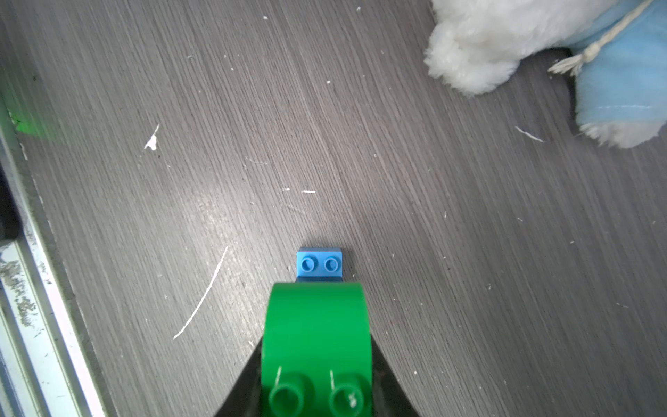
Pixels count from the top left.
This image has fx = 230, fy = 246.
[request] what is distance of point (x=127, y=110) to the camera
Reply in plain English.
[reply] Somewhere near 6.5 inches.
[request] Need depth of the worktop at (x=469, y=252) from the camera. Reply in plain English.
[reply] The worktop at (x=469, y=252) sits about 6.4 inches away.
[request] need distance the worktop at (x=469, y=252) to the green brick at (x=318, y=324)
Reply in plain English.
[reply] ~5.5 inches
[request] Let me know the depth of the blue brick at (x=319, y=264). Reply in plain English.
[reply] It's about 6.2 inches away.
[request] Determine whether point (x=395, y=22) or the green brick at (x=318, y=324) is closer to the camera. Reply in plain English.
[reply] The green brick at (x=318, y=324) is the nearer one.
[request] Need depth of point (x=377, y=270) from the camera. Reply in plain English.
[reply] Maybe 6.5 inches.
